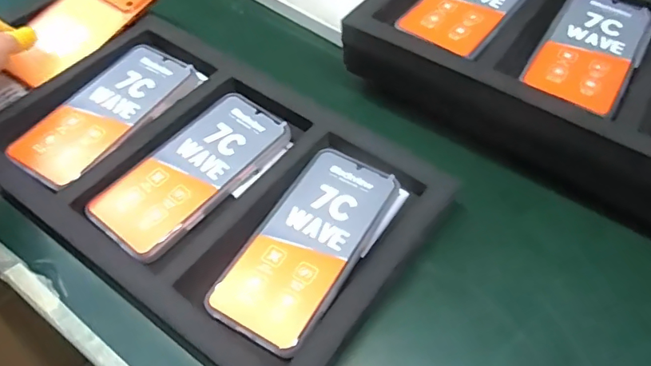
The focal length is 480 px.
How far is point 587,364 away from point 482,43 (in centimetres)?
27.0

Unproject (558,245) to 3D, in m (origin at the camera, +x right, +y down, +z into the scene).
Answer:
(0.190, 0.051, 0.370)

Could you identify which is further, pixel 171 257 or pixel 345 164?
pixel 345 164

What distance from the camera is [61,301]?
0.371 meters

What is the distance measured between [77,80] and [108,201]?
0.149 metres

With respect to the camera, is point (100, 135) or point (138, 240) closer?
point (138, 240)

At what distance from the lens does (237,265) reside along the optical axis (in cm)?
35.6

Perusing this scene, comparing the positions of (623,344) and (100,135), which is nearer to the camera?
(623,344)

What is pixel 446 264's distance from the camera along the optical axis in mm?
368

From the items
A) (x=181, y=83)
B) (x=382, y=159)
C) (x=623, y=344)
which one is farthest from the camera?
(x=181, y=83)

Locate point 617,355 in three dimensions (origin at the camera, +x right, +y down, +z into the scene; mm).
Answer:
(209, 123, 319)

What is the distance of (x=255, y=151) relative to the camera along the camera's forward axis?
1.377ft

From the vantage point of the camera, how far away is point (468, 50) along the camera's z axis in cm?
40.9

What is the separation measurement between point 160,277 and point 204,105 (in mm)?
173

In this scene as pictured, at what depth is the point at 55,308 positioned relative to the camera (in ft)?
1.202

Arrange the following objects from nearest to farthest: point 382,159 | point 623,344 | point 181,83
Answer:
point 623,344 < point 382,159 < point 181,83

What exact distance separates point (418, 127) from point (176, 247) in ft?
0.793

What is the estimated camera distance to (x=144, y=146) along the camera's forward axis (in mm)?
423

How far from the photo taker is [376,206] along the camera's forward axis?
377 millimetres

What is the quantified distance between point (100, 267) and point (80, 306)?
46 mm

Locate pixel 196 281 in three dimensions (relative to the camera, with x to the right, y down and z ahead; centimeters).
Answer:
(-9.2, 7.1, 34.7)

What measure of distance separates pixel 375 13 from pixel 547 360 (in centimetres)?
31.7

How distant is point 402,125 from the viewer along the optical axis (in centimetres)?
45.9
